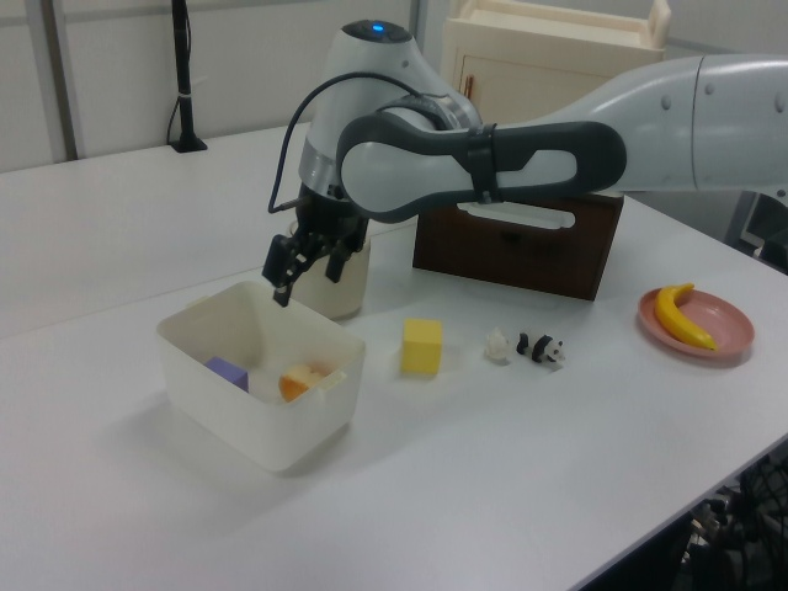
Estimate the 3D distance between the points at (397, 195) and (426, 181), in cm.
3.0
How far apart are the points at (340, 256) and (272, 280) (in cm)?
11.8
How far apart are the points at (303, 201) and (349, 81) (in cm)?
16.3
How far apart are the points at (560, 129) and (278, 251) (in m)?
0.371
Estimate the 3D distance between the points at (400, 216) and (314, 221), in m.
0.181
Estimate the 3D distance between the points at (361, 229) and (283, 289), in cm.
12.5
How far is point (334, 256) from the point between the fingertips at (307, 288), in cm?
5.4
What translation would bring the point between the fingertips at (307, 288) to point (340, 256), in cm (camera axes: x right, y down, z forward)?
4.2, -4.1, 0.4
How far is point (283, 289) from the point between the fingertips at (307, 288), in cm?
6.0
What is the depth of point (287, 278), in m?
0.883
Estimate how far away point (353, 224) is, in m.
0.863
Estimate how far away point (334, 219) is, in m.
0.838
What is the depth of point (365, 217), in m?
0.924
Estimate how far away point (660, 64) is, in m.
0.624
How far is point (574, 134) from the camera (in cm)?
59.8
